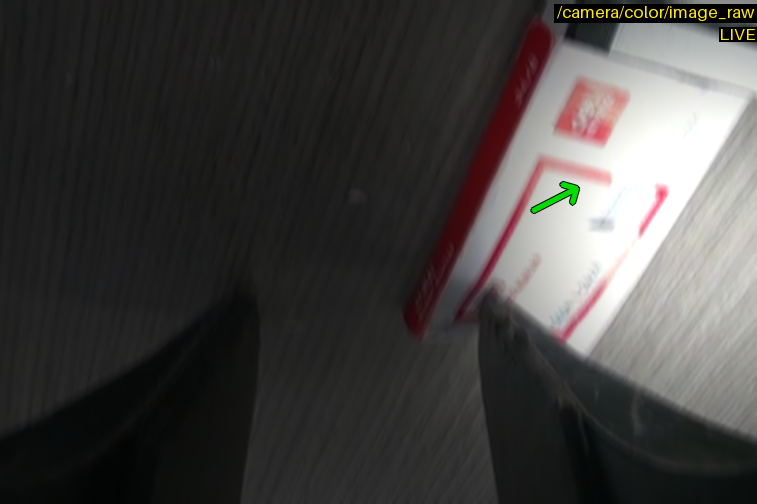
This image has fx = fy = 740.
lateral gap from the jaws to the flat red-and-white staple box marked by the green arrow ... right: 0.04 meters
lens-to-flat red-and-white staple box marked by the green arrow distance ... 0.13 meters
